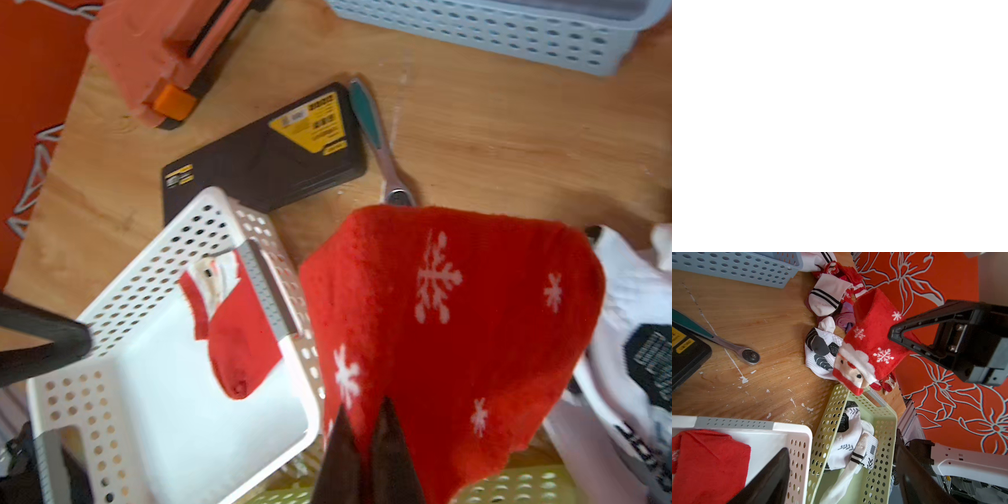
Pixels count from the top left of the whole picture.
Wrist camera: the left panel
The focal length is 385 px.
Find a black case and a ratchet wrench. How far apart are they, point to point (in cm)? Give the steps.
Black case: pixel (266, 157), depth ≈ 39.6 cm
Ratchet wrench: pixel (376, 138), depth ≈ 36.7 cm
Difference in the image plane ≈ 11.3 cm
Depth difference = 39.6 - 36.7 = 2.9 cm
Total distance = √(difference in the image plane² + depth difference²) = √(11.3² + 2.9²) = 11.7 cm
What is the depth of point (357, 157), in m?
0.360
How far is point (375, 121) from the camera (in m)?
0.370
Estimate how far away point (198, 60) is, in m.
0.446
